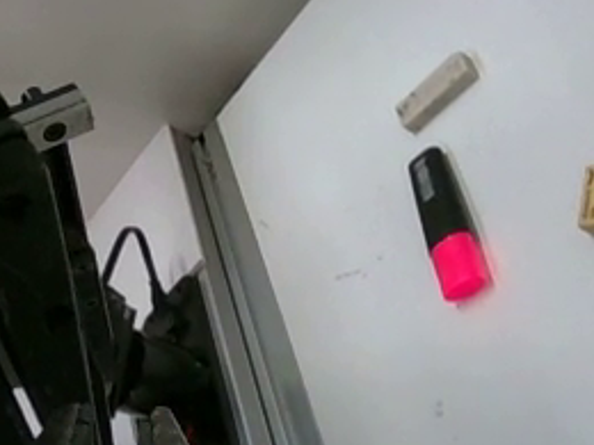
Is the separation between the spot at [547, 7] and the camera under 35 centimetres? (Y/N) N
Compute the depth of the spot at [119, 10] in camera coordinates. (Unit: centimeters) Somewhere near 78.2 centimetres.
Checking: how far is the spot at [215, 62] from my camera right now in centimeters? Roughly 84.0 centimetres from the viewpoint.
